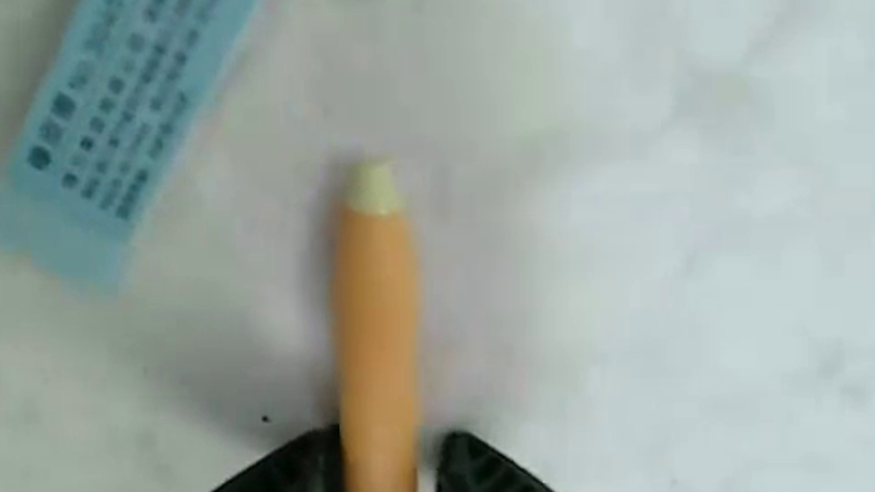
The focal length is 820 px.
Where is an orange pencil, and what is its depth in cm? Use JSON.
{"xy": [378, 320], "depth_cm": 11.7}
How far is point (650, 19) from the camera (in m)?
0.099
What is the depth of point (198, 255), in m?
0.117
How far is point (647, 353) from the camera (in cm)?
11.8
